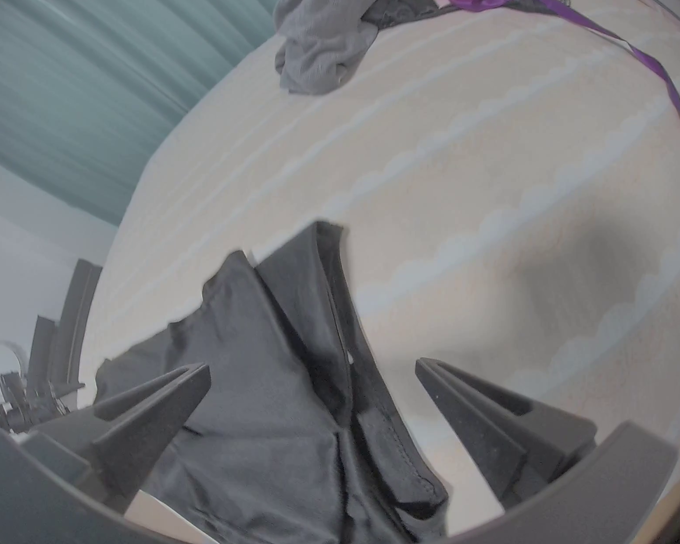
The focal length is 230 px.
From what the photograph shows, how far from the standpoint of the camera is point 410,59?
0.188 m

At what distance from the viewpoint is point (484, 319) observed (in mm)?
105

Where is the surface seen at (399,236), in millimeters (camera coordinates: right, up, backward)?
(37, 22, -140)

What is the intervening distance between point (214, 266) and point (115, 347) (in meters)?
0.418

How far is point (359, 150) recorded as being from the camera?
0.580 ft

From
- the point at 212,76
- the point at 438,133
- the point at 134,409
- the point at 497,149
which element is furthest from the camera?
the point at 212,76

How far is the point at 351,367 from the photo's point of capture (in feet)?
0.412

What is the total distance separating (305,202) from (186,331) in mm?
178

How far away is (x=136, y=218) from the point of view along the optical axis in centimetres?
59.1

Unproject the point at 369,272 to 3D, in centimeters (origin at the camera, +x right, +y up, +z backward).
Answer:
(1.8, 0.0, -14.2)

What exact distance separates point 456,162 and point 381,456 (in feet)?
0.582

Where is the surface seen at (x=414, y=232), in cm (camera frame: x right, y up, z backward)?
(4.6, 2.4, -13.6)

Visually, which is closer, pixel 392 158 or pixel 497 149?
pixel 497 149

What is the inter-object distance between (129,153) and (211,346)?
2048 mm

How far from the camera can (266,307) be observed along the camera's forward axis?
6.04 inches

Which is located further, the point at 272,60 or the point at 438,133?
the point at 272,60

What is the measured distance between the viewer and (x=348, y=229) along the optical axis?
0.159 m

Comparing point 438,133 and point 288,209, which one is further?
point 288,209

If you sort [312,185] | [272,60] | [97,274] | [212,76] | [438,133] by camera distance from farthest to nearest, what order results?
[97,274]
[212,76]
[272,60]
[312,185]
[438,133]

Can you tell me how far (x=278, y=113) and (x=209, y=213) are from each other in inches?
6.95

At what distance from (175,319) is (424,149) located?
30.4 centimetres

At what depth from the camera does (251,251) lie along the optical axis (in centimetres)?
19.7

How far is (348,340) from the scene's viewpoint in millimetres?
131
